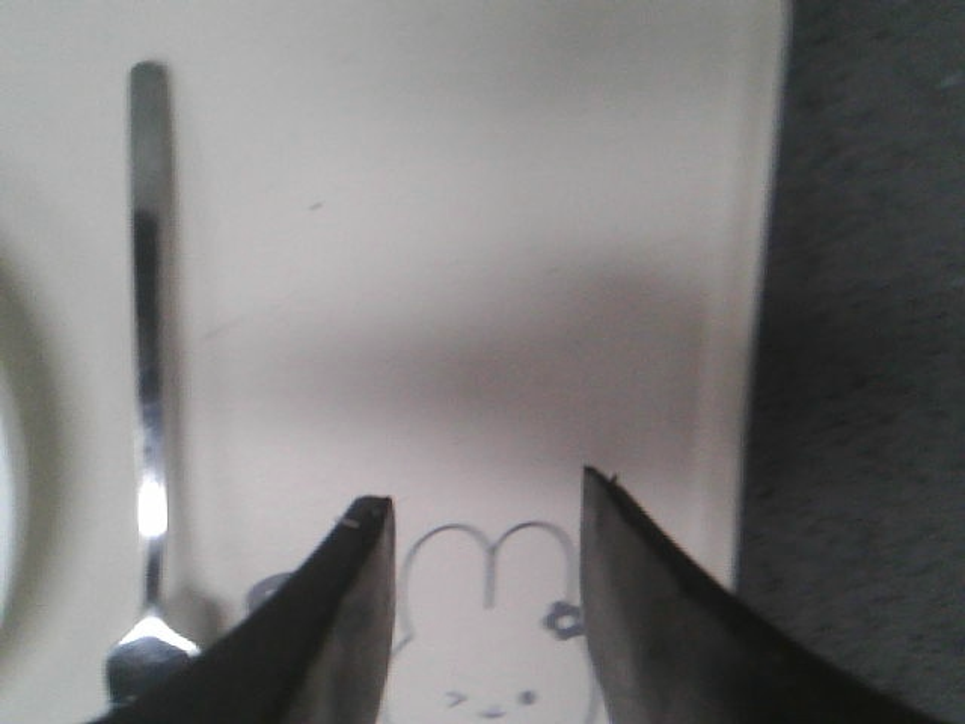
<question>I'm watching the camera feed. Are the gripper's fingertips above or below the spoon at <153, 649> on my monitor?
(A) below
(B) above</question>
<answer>(B) above</answer>
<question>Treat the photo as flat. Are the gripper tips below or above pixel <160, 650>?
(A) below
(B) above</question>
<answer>(B) above</answer>
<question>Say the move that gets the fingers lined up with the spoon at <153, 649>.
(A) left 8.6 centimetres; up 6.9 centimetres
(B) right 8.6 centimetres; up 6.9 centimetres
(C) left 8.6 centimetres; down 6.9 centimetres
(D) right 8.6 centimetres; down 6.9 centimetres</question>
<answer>(C) left 8.6 centimetres; down 6.9 centimetres</answer>
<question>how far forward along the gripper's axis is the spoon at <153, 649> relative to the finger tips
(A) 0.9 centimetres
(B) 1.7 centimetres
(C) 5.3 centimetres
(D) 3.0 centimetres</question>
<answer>(C) 5.3 centimetres</answer>
